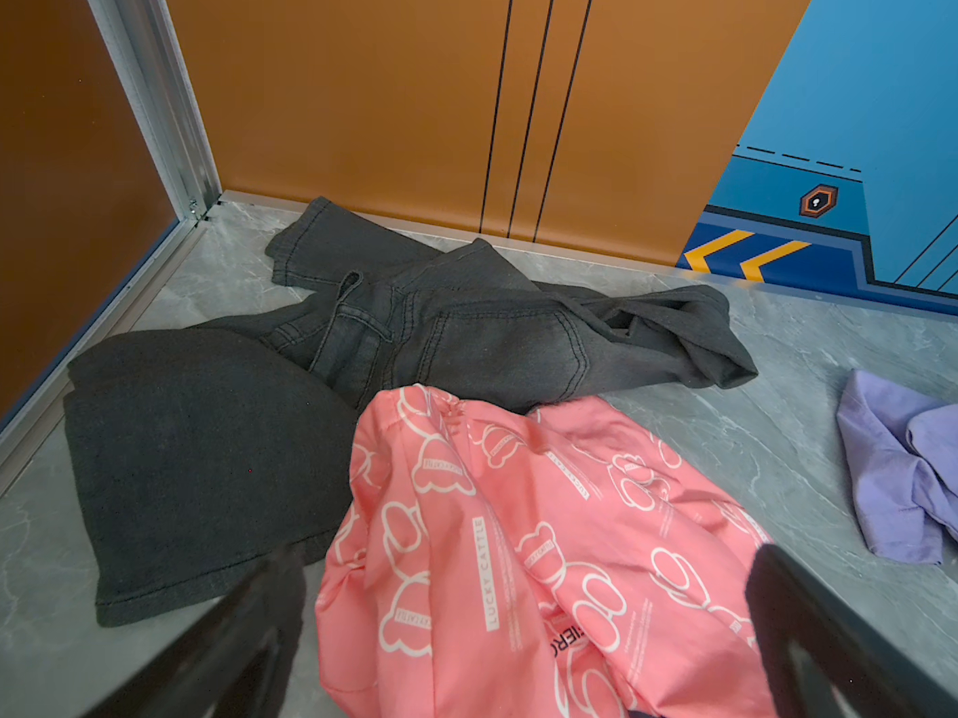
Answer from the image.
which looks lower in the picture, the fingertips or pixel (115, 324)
The fingertips.
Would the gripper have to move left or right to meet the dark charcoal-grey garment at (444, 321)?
Left.
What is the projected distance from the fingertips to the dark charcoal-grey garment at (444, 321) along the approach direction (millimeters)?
295mm.
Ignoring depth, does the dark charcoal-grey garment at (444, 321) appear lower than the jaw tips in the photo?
No.
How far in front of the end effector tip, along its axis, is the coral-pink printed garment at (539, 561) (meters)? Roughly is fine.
0.10m.
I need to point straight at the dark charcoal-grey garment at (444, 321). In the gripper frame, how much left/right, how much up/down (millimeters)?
73mm left / 99mm down.
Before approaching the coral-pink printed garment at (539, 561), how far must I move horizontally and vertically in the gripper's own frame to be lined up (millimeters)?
6mm right / 134mm down.
